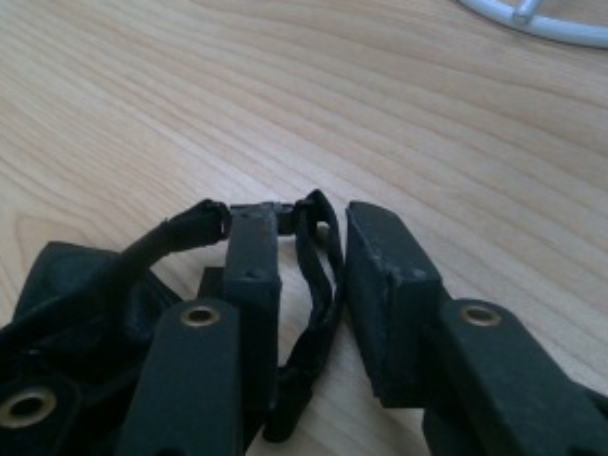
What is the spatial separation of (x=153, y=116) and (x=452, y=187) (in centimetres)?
10.0

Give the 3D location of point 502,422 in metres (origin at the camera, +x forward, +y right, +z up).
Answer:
(0.052, 0.021, -0.021)

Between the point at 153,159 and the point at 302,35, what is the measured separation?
0.069 meters

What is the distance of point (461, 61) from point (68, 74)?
145 mm

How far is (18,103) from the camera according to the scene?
17.5 centimetres

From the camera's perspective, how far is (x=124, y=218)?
13.8 cm

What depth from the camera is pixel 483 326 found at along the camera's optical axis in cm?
6.8

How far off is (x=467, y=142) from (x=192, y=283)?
0.083m

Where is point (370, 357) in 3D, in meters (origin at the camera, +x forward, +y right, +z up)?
(0.084, 0.011, -0.023)

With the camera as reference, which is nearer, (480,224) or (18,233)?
(480,224)

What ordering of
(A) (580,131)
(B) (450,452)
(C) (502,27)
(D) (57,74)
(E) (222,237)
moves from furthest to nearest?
1. (D) (57,74)
2. (C) (502,27)
3. (A) (580,131)
4. (E) (222,237)
5. (B) (450,452)

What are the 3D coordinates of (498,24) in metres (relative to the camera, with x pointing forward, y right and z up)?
(0.154, 0.062, 0.065)

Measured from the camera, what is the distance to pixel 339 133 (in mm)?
141

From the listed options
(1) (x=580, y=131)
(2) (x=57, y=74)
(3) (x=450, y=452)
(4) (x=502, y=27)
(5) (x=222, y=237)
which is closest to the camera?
(3) (x=450, y=452)

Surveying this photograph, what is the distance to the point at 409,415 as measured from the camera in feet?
0.329

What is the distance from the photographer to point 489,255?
0.115 meters

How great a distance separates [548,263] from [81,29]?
19.5cm

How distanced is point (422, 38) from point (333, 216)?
0.276 feet

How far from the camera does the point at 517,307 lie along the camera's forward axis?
108 millimetres

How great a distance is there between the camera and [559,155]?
12.6 cm

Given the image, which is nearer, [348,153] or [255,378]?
[255,378]

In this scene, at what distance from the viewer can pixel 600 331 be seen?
10.3cm

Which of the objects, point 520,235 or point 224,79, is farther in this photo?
point 224,79
